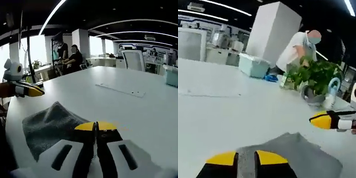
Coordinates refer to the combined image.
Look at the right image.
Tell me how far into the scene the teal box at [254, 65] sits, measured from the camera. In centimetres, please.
82.9 centimetres.
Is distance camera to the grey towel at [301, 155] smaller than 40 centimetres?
Yes.
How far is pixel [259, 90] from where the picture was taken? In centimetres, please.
61.9 centimetres.
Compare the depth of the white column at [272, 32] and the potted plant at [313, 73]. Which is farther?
The white column.
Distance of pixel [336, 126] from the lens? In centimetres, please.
23.3 centimetres.
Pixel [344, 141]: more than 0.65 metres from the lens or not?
No.
